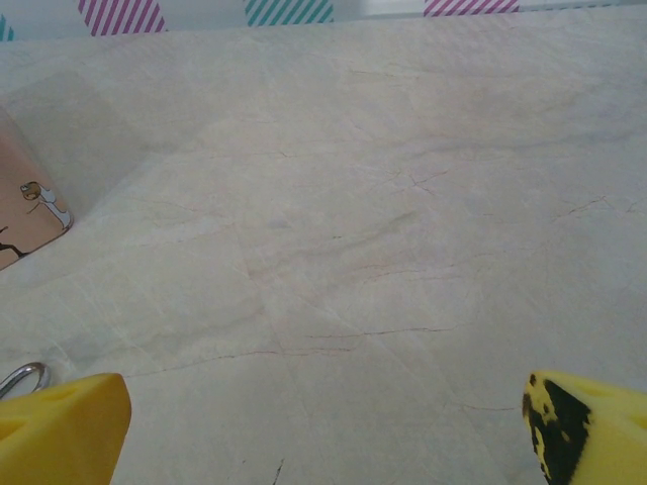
Prompt: closer to camera: the surface at (476,104) or the surface at (44,207)?
Response: The surface at (44,207).

Prompt: depth of the surface at (493,246)
Give it in centimeters.
Response: 19.9 centimetres.

Prompt: Would you say the surface at (255,324) or the surface at (275,422) is farther from the camera?
Response: The surface at (255,324).

